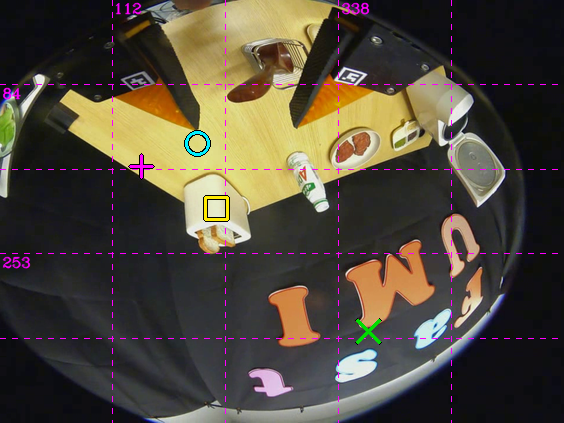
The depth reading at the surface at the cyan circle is 37 cm.
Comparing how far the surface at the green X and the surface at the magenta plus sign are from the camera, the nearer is the surface at the magenta plus sign.
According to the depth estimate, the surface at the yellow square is 43 cm from the camera.
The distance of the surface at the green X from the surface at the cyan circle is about 90 cm.
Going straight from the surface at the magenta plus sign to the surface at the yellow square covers 23 cm.
